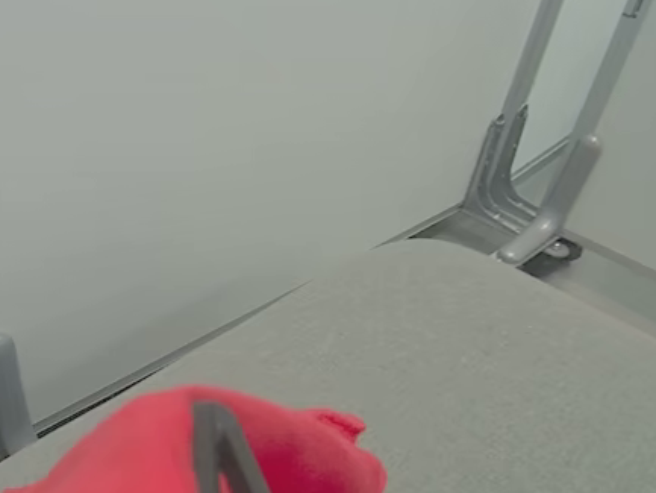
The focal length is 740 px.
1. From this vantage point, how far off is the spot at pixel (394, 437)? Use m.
Roughly 0.507 metres.
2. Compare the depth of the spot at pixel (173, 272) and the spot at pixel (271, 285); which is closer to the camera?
The spot at pixel (173, 272).
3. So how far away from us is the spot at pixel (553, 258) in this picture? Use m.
Roughly 1.281 metres.
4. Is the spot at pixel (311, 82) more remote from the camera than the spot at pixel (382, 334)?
Yes.
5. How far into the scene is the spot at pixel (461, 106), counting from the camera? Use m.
Roughly 1.182 metres.
